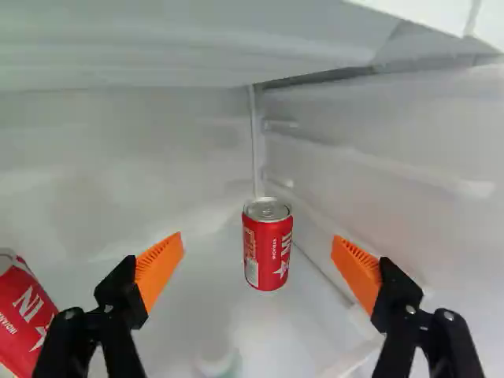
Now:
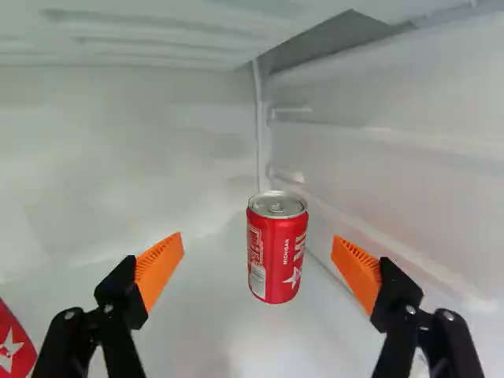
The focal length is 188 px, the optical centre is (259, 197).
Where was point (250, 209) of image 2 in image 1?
[244, 213]
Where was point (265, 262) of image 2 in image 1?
[258, 257]
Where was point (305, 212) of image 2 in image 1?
[290, 216]
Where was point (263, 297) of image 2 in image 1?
[257, 285]
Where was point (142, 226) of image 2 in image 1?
[149, 226]
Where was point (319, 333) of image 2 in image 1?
[302, 315]
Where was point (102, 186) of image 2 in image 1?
[114, 191]
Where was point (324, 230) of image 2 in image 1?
[309, 229]
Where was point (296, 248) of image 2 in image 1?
[283, 245]
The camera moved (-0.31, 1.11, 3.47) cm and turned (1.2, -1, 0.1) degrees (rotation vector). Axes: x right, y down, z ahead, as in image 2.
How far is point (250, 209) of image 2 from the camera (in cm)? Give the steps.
In image 1: (244, 213)
Lens distortion: small
With the camera's turn undone = (244, 213) rotated by (-1.2, 1, -0.1) degrees = (247, 217)
Shift in y = 217 - 209 = 8 px, too small to triangulate
Estimated depth ≈ 16.5 cm
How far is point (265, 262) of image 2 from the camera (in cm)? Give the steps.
In image 1: (258, 257)
Lens distortion: small
With the camera's turn undone = (258, 257) rotated by (-1.2, 1, -0.1) degrees = (261, 261)
Shift in x = 261 - 265 = -4 px, too small to triangulate
Estimated depth ≈ 17.0 cm
